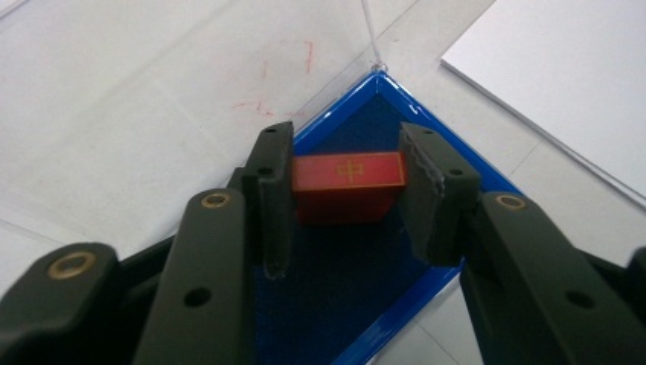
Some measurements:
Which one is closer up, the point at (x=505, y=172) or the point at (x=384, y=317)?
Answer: The point at (x=384, y=317)
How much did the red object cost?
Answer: Can't tell from the photo.
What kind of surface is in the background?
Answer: It is a pale, whitish surface with a few faint red marks on it.
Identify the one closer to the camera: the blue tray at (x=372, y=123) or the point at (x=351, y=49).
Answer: The blue tray at (x=372, y=123)
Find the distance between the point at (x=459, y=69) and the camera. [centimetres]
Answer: 15.6 cm
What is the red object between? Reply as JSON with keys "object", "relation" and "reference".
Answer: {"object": "red object", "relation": "between", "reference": "dark gripper fingers"}
